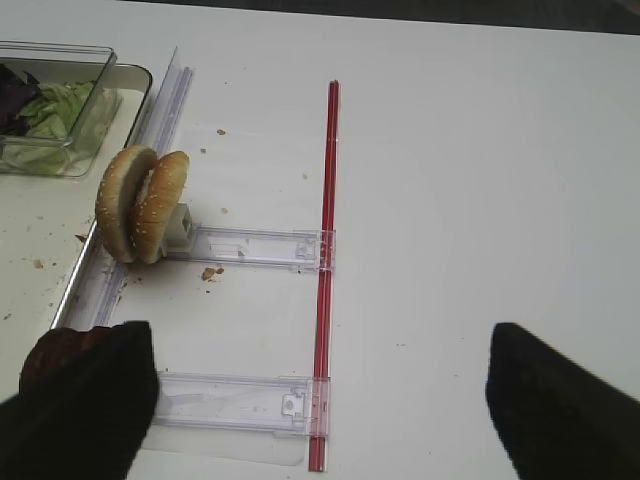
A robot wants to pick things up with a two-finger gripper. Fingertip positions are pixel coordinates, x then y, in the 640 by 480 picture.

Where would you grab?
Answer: [[94, 186], [208, 213]]

